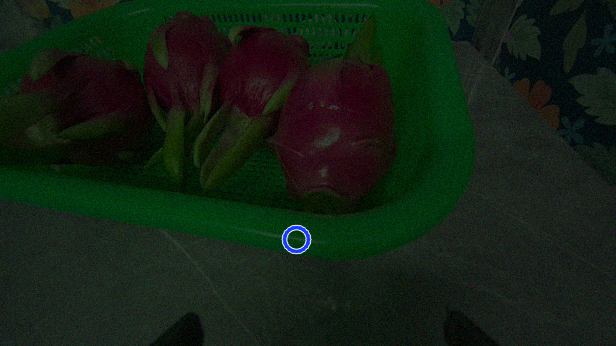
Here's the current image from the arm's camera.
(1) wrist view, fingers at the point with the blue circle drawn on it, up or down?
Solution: Up.
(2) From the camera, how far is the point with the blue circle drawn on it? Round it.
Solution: 10 centimeters.
